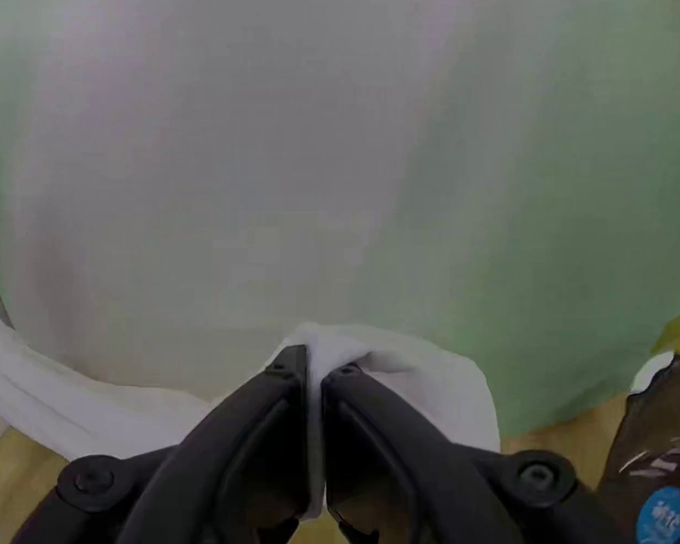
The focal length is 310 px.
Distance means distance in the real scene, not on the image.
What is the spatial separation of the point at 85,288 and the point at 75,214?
0.321 ft

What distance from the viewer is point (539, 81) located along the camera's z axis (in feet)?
0.618

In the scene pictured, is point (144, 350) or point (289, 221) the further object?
point (144, 350)

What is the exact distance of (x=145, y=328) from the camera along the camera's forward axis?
12.45 inches

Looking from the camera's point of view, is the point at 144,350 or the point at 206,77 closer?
the point at 206,77

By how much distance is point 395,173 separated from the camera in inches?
9.00

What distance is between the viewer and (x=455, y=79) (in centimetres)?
19.6

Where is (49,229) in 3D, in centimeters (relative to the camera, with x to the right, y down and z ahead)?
(-36.5, -3.3, 27.5)

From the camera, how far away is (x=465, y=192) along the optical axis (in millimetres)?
231

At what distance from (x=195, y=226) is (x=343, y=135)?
0.502 feet

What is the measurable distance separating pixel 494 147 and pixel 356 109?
0.378 feet

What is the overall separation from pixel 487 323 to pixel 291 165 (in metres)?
0.232

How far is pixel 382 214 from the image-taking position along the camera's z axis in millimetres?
243

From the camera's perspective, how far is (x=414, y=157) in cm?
22.3

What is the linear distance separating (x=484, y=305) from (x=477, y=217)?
86 millimetres

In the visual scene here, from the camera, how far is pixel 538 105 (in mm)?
197

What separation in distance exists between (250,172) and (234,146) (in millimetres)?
26

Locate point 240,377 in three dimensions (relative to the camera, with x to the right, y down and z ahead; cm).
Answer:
(-10.9, 12.3, 33.2)

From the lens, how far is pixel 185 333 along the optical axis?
0.311 m

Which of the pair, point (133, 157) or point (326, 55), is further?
point (133, 157)

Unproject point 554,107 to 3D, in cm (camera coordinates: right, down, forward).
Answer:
(18.4, -12.6, 19.6)
